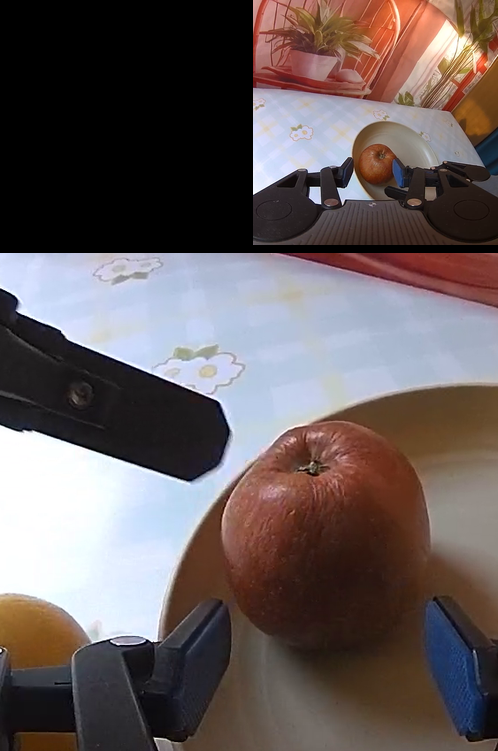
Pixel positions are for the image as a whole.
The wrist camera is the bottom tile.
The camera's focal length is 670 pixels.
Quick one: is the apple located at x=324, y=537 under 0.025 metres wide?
no
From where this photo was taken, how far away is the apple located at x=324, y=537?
0.169 metres
